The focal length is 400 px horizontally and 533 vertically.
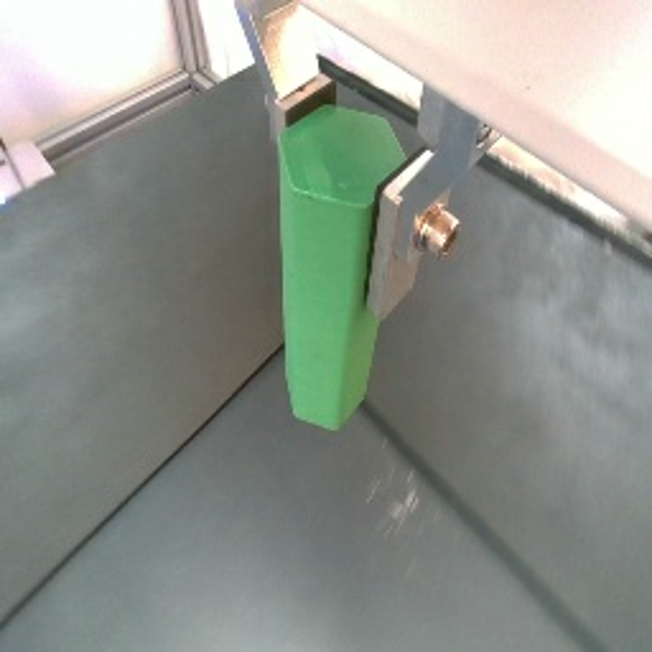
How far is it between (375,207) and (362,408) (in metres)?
0.30

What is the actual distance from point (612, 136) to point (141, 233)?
363mm

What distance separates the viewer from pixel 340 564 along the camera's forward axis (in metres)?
0.34

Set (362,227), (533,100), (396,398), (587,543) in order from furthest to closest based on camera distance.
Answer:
1. (396,398)
2. (587,543)
3. (362,227)
4. (533,100)

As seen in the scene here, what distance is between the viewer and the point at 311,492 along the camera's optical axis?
1.203ft

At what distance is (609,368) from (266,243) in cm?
31.7

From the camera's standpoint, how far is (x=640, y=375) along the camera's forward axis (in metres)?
0.29

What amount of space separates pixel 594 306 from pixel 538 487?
0.12 meters

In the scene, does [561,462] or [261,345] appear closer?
[561,462]

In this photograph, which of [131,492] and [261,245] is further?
[261,245]

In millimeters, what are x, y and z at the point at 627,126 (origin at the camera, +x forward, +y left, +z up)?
(59, -46, 23)

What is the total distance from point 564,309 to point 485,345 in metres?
0.06

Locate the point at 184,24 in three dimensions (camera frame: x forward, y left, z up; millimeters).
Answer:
(751, 254, 435)

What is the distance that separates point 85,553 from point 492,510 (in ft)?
1.15

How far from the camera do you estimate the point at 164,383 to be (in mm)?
371

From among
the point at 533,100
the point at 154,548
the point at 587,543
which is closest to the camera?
the point at 533,100

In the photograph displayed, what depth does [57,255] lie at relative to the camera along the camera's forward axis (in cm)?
32.3

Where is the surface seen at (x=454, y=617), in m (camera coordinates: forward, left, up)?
(0.317, -0.109, -0.174)

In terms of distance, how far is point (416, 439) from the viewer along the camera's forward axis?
1.229 ft

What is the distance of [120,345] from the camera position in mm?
350

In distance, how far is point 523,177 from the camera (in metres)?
0.34

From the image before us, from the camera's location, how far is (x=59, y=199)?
1.061ft

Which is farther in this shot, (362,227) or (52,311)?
(52,311)
